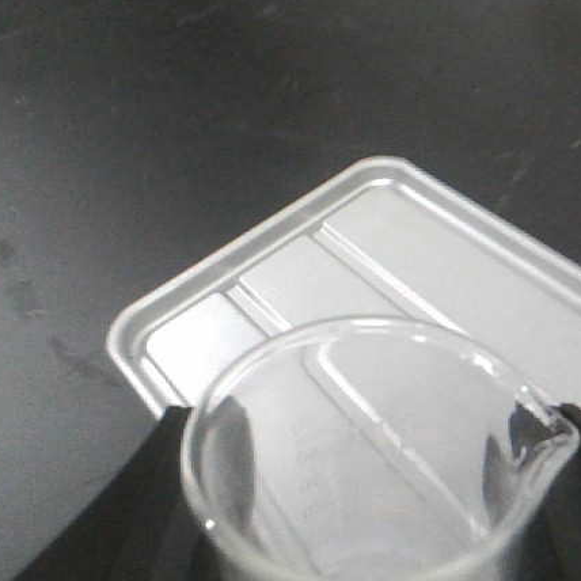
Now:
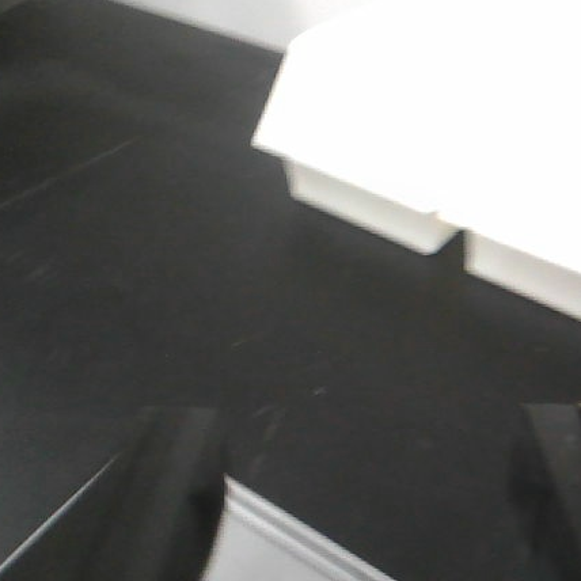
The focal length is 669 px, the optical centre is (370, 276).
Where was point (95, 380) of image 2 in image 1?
[325, 108]
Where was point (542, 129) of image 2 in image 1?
out of view
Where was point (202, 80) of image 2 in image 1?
out of view
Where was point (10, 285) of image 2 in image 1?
[240, 19]
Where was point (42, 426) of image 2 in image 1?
[271, 141]
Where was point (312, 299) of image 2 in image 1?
[571, 55]
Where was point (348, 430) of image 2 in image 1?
out of view
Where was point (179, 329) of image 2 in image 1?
[415, 71]
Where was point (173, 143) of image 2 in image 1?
out of view
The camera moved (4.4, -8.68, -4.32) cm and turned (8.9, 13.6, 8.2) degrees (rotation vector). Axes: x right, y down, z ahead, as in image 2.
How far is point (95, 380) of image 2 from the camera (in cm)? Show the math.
In image 1: (325, 108)
Lens distortion: small
Corrected for the turn = (325, 108) rotated by (-8.9, -13.6, -8.2) degrees = (146, 230)
Disparity in y = 230 - 380 = -150 px
Pixels from centre = 230 - 276 = -46 px
Depth = (focal length × move down - pixels from centre × move ahead) / disparity = (669 × (-8.68) - (-46) × (-4.32)) / (-150) = (-5806.92 - 198.72) / (-150) = -6005.64 / (-150) = 40.0 cm
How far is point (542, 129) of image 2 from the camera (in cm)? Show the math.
In image 1: out of view, so can't triangulate
Estimated depth ≈ 45.6 cm
